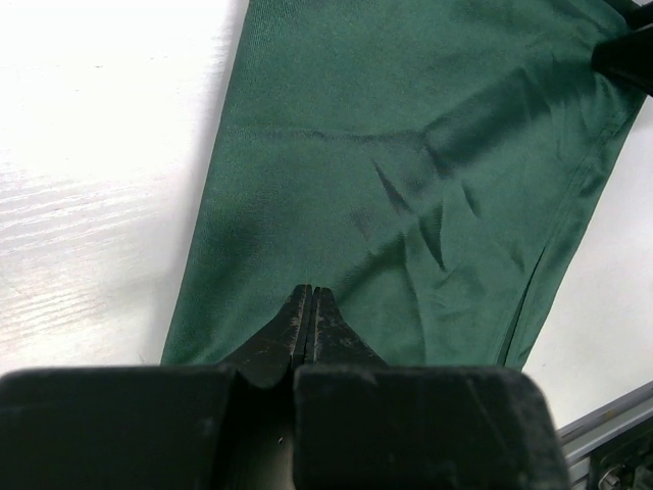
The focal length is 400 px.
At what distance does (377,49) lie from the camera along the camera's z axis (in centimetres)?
17.9

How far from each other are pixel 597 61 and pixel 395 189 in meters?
0.141

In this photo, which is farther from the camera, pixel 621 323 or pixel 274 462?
pixel 621 323

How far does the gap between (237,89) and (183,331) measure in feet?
0.358

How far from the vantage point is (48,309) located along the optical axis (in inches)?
6.50

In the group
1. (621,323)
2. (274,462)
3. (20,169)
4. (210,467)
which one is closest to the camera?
(210,467)

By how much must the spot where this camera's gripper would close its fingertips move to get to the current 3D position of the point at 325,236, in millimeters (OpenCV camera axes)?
(4, -23, 46)

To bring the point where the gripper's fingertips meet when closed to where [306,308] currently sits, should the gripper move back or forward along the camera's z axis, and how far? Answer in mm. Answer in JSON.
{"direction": "back", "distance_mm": 33}

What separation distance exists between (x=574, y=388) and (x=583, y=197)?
6.80 inches

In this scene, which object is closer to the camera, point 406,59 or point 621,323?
point 406,59

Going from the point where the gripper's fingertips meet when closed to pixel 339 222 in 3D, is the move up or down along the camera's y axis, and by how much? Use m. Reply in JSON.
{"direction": "up", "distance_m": 0.030}

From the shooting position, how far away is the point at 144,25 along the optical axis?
0.147 m

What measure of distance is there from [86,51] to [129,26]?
18 millimetres

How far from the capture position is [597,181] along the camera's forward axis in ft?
0.851

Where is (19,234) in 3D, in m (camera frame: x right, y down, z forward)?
(-0.120, -0.006, 0.153)

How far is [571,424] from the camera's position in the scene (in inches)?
13.71

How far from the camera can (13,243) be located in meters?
0.153

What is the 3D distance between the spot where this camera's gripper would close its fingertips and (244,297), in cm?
5.0

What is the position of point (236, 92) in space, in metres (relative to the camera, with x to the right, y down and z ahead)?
(-0.039, -0.066, 0.165)

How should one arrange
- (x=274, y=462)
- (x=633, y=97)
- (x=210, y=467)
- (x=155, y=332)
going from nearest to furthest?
(x=210, y=467)
(x=274, y=462)
(x=155, y=332)
(x=633, y=97)

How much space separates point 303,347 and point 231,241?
100mm

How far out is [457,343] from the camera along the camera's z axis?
256 millimetres

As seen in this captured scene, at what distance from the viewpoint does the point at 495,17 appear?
0.198m

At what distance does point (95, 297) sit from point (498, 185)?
0.700 feet

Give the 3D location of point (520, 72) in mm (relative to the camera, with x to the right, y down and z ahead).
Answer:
(103, -95, 212)

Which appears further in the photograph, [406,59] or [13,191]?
[406,59]

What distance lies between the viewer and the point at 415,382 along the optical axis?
0.108 ft
